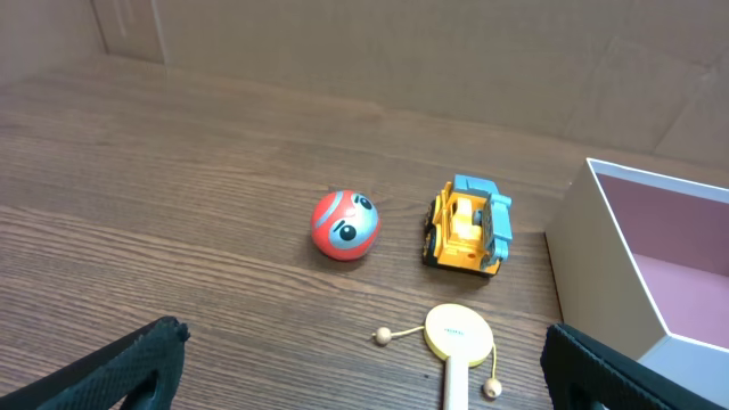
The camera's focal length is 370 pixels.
The off-center distance of the yellow toy truck from the gripper centerline is 80 millimetres right.
Along the tool axis, the yellow toy truck sits beyond the tool tip by 177 millimetres.
